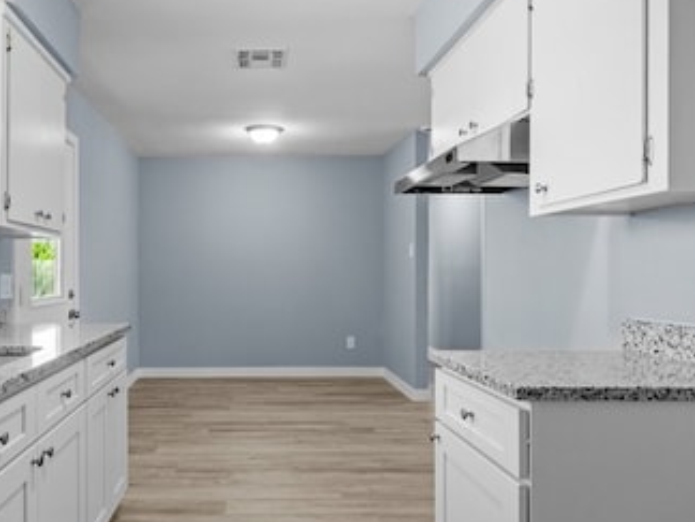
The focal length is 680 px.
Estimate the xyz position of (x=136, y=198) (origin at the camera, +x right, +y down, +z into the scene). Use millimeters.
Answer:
(-2304, -677, 7209)

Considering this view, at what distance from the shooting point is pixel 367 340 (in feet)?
25.0

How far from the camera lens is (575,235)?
108 inches

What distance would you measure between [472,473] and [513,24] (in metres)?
1.49

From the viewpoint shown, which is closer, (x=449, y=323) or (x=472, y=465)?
(x=472, y=465)

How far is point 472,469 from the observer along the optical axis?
1.87 meters

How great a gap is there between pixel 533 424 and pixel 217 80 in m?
3.78

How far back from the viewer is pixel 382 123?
6129 mm

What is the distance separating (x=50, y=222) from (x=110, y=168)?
10.6ft

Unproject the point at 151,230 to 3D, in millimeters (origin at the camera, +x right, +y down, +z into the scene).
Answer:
(-2176, -332, 7335)

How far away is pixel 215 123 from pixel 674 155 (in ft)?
15.8

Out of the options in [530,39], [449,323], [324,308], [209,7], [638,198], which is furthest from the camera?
[324,308]

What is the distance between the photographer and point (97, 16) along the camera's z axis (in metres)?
3.55

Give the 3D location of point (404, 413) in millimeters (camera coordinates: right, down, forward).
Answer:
(440, 1245, 5641)

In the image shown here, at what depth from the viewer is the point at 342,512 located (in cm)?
324

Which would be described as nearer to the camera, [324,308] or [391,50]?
[391,50]

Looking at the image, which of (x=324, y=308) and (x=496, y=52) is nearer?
(x=496, y=52)

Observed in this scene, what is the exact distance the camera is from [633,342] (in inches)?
88.8

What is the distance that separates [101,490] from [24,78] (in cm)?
168

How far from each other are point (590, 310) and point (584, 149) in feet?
2.82

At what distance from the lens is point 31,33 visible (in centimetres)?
276

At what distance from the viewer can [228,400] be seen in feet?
19.6

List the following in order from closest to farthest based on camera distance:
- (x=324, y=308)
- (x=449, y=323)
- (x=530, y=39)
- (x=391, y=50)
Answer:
(x=530, y=39), (x=391, y=50), (x=449, y=323), (x=324, y=308)
